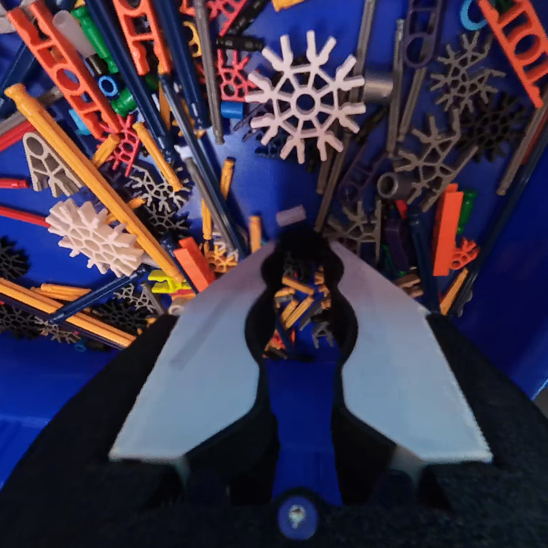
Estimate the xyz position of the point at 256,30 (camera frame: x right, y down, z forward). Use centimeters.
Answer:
(-0.4, -7.4, 11.6)

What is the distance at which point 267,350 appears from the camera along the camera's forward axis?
19.6 centimetres

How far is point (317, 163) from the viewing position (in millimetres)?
135

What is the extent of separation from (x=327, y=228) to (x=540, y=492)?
11.0 cm

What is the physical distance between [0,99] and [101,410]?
4.64 inches

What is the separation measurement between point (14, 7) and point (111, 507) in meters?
0.141

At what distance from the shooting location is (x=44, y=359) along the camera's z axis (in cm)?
19.9

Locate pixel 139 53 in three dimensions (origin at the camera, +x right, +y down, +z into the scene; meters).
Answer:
(-0.038, -0.065, 0.115)

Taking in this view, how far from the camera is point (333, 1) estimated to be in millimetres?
109

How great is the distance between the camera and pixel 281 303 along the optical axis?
0.180 m

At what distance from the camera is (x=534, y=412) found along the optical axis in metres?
0.065

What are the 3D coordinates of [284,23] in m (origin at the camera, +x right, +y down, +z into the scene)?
(0.005, -0.076, 0.114)

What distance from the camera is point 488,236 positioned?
139 mm

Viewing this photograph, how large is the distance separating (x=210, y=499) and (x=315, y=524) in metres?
0.017

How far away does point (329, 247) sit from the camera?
0.421 feet

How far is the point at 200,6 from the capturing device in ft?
0.351
